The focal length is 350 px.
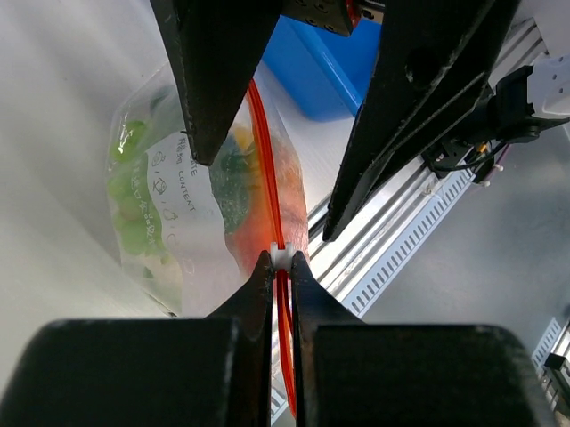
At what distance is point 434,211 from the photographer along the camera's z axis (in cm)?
53.0

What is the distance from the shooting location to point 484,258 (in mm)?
574

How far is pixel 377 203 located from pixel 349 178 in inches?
15.36

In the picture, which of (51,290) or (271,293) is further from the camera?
(51,290)

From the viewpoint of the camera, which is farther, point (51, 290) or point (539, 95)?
point (539, 95)

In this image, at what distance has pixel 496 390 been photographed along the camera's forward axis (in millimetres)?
30

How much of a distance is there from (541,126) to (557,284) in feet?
1.30

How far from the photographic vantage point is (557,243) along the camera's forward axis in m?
0.67

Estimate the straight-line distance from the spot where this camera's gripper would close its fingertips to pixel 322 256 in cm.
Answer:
30.2

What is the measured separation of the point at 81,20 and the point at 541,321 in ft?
2.75

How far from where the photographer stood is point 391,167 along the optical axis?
4.99 inches

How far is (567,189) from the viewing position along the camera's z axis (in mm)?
690

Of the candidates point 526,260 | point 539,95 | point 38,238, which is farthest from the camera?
point 526,260

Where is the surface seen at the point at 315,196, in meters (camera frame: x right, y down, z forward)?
(0.038, -0.018, 0.445)

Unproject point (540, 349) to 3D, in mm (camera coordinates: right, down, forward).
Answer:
(474, 261, 630)

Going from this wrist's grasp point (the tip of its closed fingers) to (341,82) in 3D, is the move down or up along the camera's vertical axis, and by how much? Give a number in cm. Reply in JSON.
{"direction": "up", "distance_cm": 13.4}

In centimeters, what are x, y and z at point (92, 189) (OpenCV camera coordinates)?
(-18.4, -2.0, 32.8)

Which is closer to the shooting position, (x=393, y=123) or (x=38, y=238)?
(x=393, y=123)

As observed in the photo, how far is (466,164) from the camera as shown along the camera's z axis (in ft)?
1.71

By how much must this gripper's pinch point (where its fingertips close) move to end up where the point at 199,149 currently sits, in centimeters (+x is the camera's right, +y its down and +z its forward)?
(-3.8, -4.6, 0.9)

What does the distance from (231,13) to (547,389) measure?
2.685 ft

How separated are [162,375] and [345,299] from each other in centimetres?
44.5

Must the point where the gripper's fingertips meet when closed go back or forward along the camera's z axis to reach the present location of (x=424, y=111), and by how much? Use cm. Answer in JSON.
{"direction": "back", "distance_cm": 5.1}

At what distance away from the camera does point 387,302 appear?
0.48 meters

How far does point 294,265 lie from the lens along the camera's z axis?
0.13 meters

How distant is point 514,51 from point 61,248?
784 mm

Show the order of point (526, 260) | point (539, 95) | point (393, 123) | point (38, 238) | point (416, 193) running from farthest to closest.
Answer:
1. point (526, 260)
2. point (416, 193)
3. point (539, 95)
4. point (38, 238)
5. point (393, 123)
